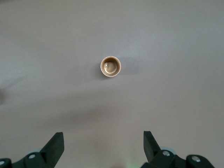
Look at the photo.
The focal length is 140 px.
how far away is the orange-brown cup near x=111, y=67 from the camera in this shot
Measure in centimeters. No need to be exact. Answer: The orange-brown cup near x=111, y=67 sits about 63 centimeters away.
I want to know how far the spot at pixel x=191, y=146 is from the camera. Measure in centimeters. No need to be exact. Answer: Approximately 70 centimeters.
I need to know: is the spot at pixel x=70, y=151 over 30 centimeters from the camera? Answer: Yes
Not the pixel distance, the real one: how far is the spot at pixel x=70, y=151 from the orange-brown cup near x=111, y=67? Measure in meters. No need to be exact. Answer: Approximately 0.49 meters.
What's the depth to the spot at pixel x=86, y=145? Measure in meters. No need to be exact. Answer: Roughly 0.70 meters.
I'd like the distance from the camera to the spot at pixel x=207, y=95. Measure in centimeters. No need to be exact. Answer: About 67 centimeters from the camera.
